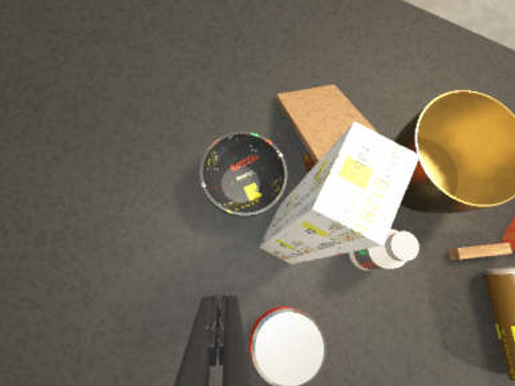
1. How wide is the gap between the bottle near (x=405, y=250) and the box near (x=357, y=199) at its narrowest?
5.9 cm
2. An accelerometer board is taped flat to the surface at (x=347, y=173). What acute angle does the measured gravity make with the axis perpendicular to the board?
0 deg
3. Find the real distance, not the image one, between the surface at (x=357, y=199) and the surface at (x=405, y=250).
18.6 cm
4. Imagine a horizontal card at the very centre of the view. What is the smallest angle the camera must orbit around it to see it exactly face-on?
16 deg
